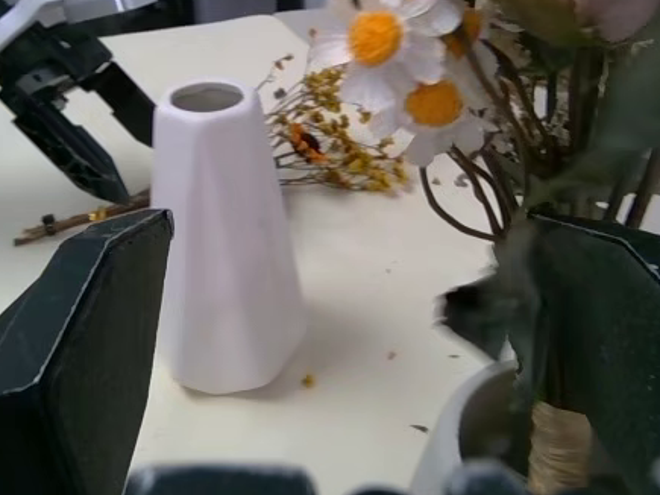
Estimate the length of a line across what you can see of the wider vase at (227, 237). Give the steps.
Physical span ≈ 15.1 cm
Opposite edges: (219, 81), (236, 391)
Apparent span = √((236 − 219)² + (391 − 81)²) = 310 px
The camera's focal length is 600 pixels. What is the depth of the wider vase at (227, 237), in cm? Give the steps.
Depth = focal length × physical span ÷ apparent span = 600 × 15.1 ÷ 310 = 29.2 cm
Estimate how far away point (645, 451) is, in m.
0.07
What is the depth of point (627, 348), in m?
0.07
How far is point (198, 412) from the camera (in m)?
0.30
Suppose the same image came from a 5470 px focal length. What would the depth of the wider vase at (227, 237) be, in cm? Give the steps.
Depth = focal length × physical span ÷ apparent span = 5470 × 15.1 ÷ 310 = 266.4 cm
